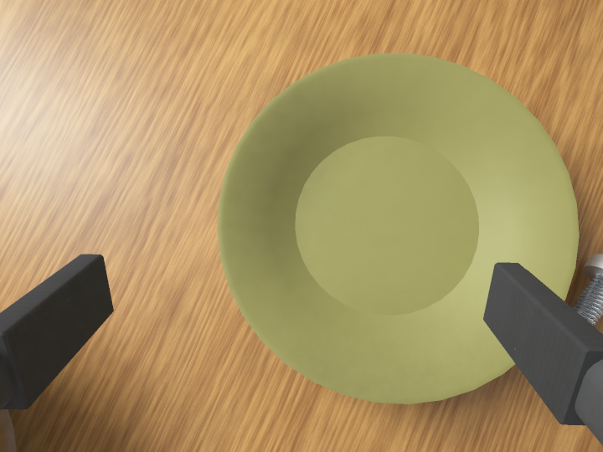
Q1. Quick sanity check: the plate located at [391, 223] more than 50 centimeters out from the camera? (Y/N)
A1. N

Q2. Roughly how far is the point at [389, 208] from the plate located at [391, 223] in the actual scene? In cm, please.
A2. 0.8 centimeters

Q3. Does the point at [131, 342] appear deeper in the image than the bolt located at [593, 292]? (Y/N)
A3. Y

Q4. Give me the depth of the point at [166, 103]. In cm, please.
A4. 22.0 centimeters

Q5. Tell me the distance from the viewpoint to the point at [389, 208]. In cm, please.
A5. 19.7 centimeters

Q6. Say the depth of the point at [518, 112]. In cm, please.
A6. 18.0 centimeters

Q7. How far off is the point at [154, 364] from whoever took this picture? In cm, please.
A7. 19.9 centimeters

